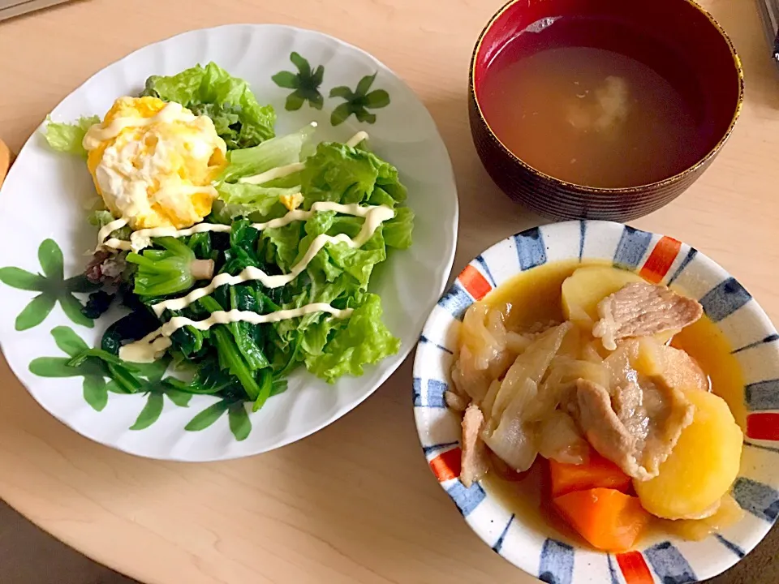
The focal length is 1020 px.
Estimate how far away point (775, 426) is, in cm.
44.3
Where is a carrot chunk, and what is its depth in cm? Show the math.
Position in the image: (604, 517)
Edges: (554, 501), (643, 530)
Apparent size = sqrt((643 - 554)**2 + (530 - 501)**2) = 94 px
True size ~ 3.9 cm
Depth = focal length * true size / apparent size = 1020 * 3.9 / 94 = 42.3 cm
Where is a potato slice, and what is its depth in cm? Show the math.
Position in the image: (696, 463)
Edges: (665, 518), (727, 405)
Apparent size = sqrt((727 - 665)**2 + (518 - 405)**2) = 129 px
True size ~ 5.5 cm
Depth = focal length * true size / apparent size = 1020 * 5.5 / 129 = 43.5 cm
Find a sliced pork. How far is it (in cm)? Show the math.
Position in the image: (633, 423)
Edges: (571, 407), (680, 435)
Apparent size = sqrt((680 - 571)**2 + (435 - 407)**2) = 113 px
True size ~ 4.8 cm
Depth = focal length * true size / apparent size = 1020 * 4.8 / 113 = 43.3 cm
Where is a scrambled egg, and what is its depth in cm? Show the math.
Position in the image: (155, 162)
Edges: (95, 125), (212, 201)
Apparent size = sqrt((212 - 95)**2 + (201 - 125)**2) = 140 px
True size ~ 7.1 cm
Depth = focal length * true size / apparent size = 1020 * 7.1 / 140 = 51.7 cm
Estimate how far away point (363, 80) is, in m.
0.55
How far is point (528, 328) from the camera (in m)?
0.49
